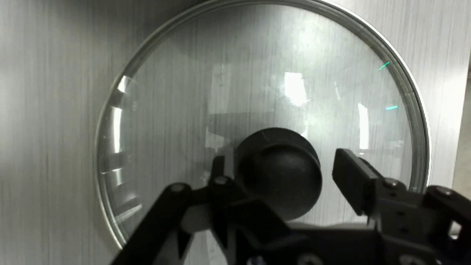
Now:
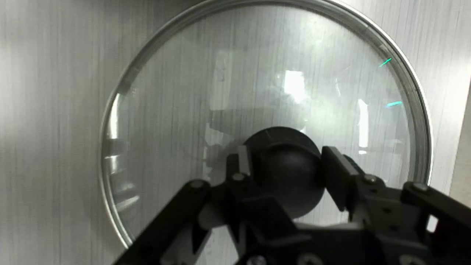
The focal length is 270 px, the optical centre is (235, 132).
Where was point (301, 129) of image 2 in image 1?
[299, 130]
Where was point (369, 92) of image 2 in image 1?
[366, 94]
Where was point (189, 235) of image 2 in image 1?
on the gripper
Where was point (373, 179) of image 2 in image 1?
on the gripper
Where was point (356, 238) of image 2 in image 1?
on the gripper
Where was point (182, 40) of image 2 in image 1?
[176, 43]
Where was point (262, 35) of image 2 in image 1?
[258, 37]
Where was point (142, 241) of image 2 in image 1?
on the gripper
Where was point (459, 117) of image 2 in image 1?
[456, 118]
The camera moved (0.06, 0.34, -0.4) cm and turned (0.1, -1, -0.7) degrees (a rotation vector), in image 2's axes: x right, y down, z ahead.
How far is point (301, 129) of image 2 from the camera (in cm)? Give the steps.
Match in image 1: (299, 130)
Lens distortion: small
Corrected for the turn = (299, 130) rotated by (-0.1, 1, 0.7) degrees = (304, 131)
Disparity in x = 304 - 301 = 3 px, too small to triangulate
Depth ~ 21.6 cm
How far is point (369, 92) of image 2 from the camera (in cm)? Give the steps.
Match in image 1: (366, 94)
Lens distortion: small
Corrected for the turn = (366, 94) rotated by (-0.1, 1, 0.7) degrees = (372, 96)
Disparity in y = 96 - 92 = 4 px, too small to triangulate
Depth ~ 21.4 cm
